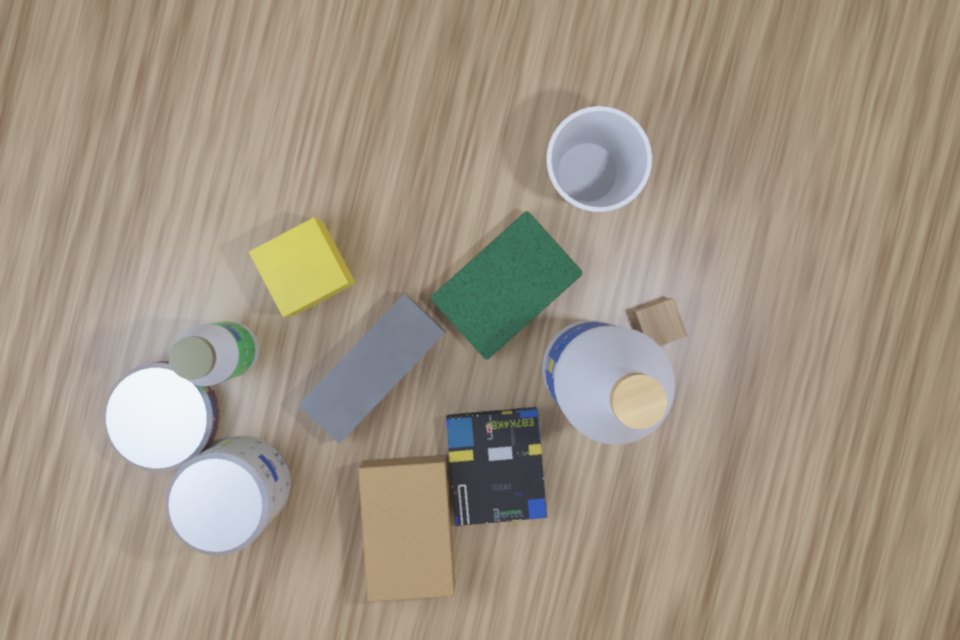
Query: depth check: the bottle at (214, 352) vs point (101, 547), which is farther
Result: point (101, 547)
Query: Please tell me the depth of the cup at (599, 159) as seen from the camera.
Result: about 964 millimeters
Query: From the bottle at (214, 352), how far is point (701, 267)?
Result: about 388 millimeters
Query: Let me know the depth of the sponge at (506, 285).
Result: about 943 millimeters
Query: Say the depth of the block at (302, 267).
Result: about 914 millimeters
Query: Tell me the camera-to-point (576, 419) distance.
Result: about 776 millimeters
